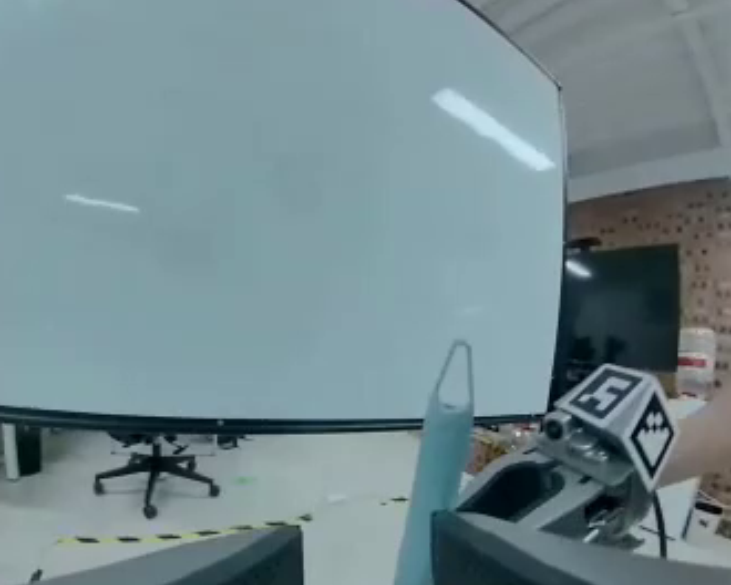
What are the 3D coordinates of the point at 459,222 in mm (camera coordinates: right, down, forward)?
(156, -119, 557)

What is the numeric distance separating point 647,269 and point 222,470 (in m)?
2.81

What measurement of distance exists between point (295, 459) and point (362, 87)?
2.35m

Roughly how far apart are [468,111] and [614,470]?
0.61 metres

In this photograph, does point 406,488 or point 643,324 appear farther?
point 406,488

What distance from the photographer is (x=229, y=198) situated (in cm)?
37.5

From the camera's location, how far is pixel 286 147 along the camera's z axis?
0.41 metres

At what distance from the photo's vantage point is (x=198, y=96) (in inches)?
14.25

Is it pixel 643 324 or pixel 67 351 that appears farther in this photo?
pixel 643 324

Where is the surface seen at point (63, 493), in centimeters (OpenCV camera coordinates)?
(-154.6, 93.0, 112.7)

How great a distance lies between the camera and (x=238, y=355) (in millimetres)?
366

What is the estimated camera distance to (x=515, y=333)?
2.031ft

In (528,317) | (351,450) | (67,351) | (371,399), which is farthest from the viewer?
(351,450)

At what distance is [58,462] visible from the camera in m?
1.40

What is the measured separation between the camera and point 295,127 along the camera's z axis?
422 millimetres

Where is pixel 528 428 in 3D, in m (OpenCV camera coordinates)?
(1.230, 0.976, 2.206)

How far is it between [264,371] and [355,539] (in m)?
1.38

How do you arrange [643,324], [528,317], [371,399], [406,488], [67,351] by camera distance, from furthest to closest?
[406,488], [643,324], [528,317], [371,399], [67,351]

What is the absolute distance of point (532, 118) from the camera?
70.6cm

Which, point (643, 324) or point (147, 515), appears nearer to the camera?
point (147, 515)

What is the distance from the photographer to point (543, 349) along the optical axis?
2.196 ft

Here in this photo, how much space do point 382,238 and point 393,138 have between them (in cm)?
15.9

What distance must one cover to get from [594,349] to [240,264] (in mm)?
2053
